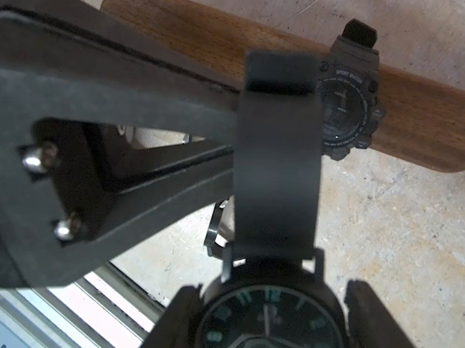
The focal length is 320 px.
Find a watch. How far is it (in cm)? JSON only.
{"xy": [352, 110], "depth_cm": 18.0}
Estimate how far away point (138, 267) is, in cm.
29.5
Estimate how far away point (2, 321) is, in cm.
29.9
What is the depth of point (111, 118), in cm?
7.7
